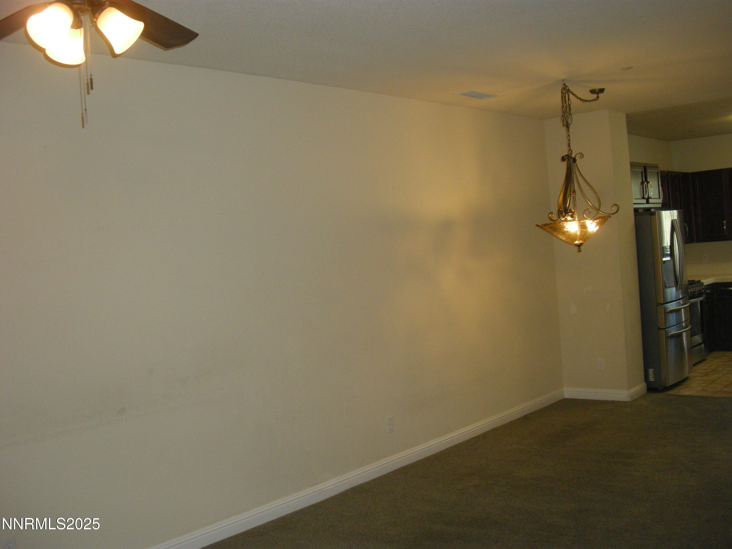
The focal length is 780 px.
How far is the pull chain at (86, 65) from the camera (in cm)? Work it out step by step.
Edge pixels: (83, 13), (86, 123)
Actual size ≈ 30.9 cm
Apparent size = √((86 - 83)² + (123 - 13)²) = 110 px
Distance from the camera = focal length · actual size / apparent size = 780 · 30.9 / 110 = 219.1 cm
